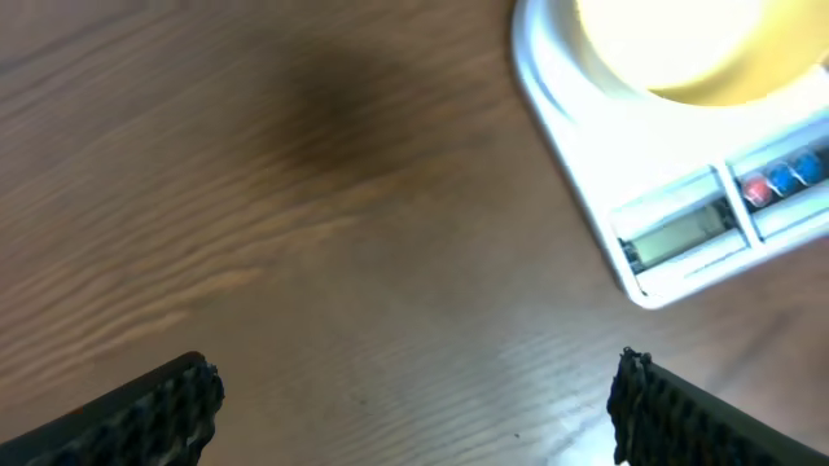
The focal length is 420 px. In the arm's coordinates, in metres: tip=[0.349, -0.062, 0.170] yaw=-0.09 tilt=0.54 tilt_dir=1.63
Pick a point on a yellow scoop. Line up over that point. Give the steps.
Yellow scoop: pixel (713, 52)
Spot straight below the gripper: (440, 306)
Gap right in the picture: about 0.148 m
Gap up in the picture: about 0.142 m
Picture right, in the arm's axes = (cos(yaw), sin(yaw)) = (cos(-0.09), sin(-0.09)) = (0.996, -0.090)
Picture up, in the arm's axes = (-sin(yaw), cos(yaw)) = (0.090, 0.996)
Move = gap right * picture right + gap up * picture up = 0.148 * (0.996, -0.090) + 0.142 * (0.090, 0.996) = (0.160, 0.128) m
New position = tip + move = (0.349, -0.062) + (0.160, 0.128) = (0.509, 0.066) m
Distance to move = sqrt(0.160^2 + 0.128^2) = 0.205 m
Lined up before the move (within 0.02 m)? 0.205 >= 0.02, so no
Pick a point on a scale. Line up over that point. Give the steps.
Scale: pixel (701, 179)
Spot straight below the gripper: (440, 306)
Gap right in the picture: about 0.152 m
Gap up in the picture: about 0.077 m
Picture right, in the arm's axes = (cos(yaw), sin(yaw)) = (cos(-0.09), sin(-0.09)) = (0.996, -0.090)
Picture up, in the arm's axes = (-sin(yaw), cos(yaw)) = (0.090, 0.996)
Move = gap right * picture right + gap up * picture up = 0.152 * (0.996, -0.090) + 0.077 * (0.090, 0.996) = (0.158, 0.063) m
New position = tip + move = (0.349, -0.062) + (0.158, 0.063) = (0.507, 0.001) m
Distance to move = sqrt(0.158^2 + 0.063^2) = 0.170 m
Lined up before the move (within 0.02 m)? 0.170 >= 0.02, so no
